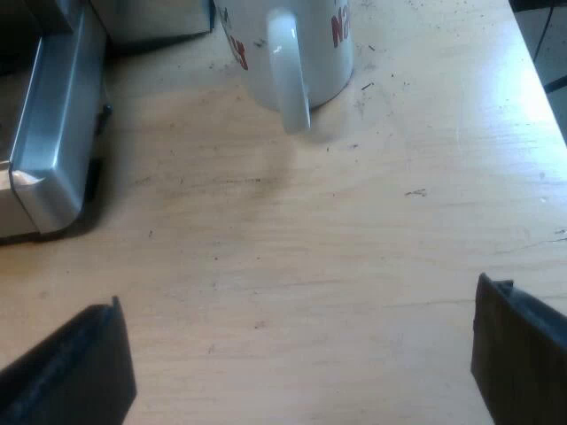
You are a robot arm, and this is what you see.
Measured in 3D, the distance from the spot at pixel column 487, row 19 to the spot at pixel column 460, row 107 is 8.5 cm.
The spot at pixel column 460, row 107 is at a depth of 35.1 cm.
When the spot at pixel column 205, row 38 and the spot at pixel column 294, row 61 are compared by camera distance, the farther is the spot at pixel column 205, row 38.
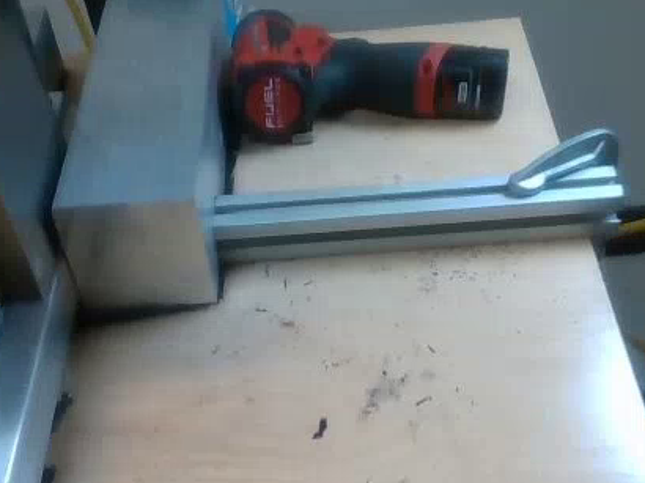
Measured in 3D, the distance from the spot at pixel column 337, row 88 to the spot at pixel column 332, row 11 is 69.5 cm.
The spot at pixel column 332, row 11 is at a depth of 135.2 cm.
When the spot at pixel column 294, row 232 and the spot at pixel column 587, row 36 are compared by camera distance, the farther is the spot at pixel column 587, row 36.
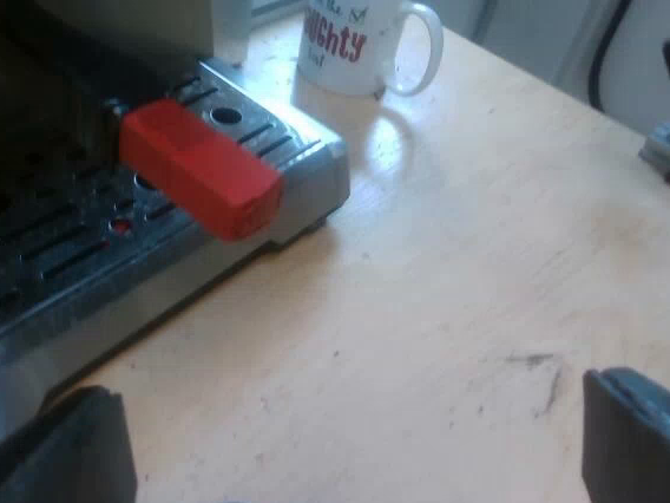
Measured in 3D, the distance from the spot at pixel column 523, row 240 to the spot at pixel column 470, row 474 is 19.8 cm.
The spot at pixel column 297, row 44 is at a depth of 63.5 cm.
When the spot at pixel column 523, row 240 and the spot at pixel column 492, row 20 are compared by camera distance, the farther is the spot at pixel column 492, row 20.
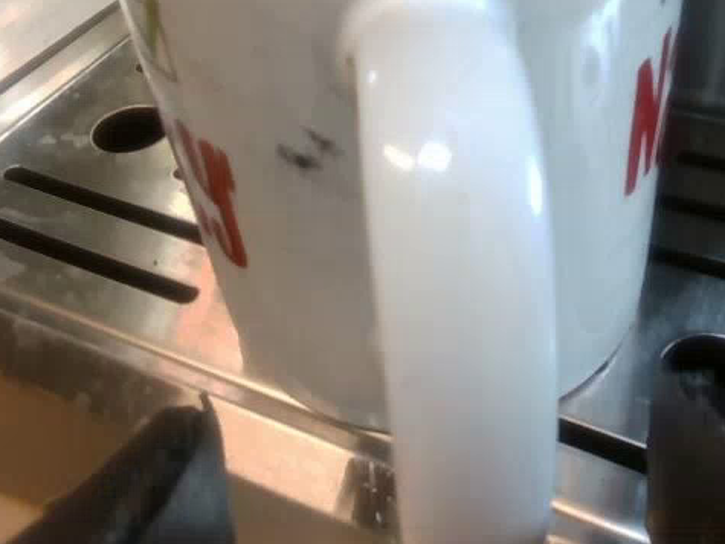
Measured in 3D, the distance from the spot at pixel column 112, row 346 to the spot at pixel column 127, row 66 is 10.3 cm.
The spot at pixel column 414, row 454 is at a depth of 9.4 cm.
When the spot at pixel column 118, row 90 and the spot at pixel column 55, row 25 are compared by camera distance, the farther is the spot at pixel column 55, row 25.
